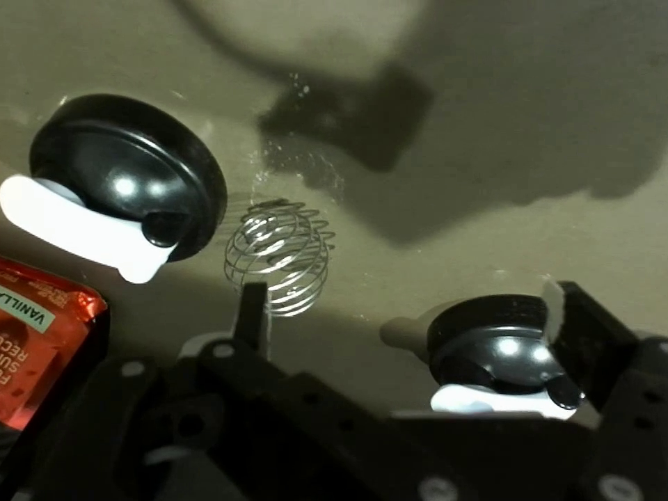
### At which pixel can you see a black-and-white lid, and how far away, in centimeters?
(126, 175), 23.1 cm

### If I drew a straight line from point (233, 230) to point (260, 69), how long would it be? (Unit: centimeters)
About 10.3 cm.

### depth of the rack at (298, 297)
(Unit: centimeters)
This photo doesn't show any rack.

